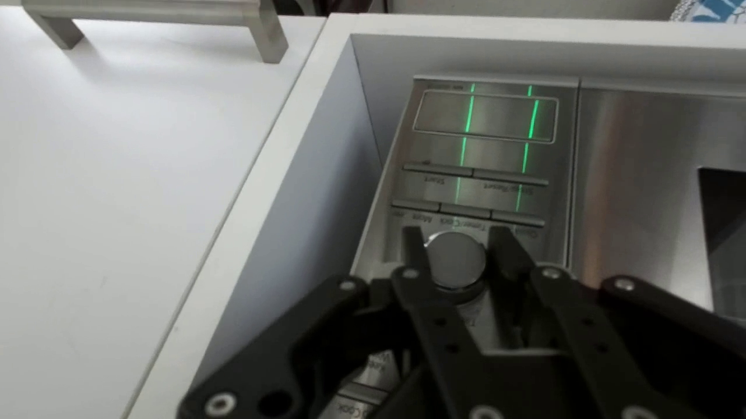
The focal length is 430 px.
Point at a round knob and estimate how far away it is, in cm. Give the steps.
Location: (457, 258)
Edge pixels: (451, 231), (463, 288)
Size in pixels = sqrt((463 - 451)**2 + (288 - 231)**2) = 58 px
Actual size ~ 2.4 cm
Depth = focal length * actual size / size in pixels = 430 * 2.4 / 58 = 17.8 cm
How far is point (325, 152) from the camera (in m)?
0.246
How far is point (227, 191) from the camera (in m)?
0.208
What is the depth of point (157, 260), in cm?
19.3
